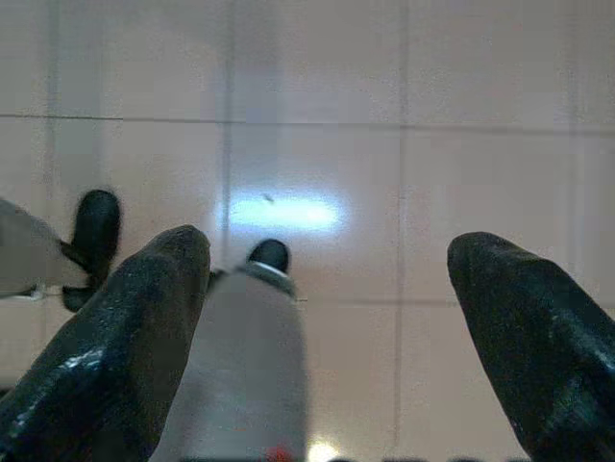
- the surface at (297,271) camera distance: 0.64 m
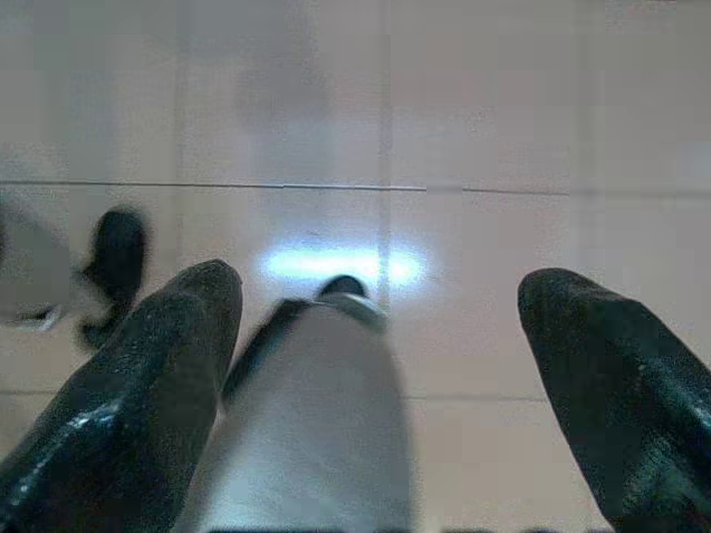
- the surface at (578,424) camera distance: 0.08 m
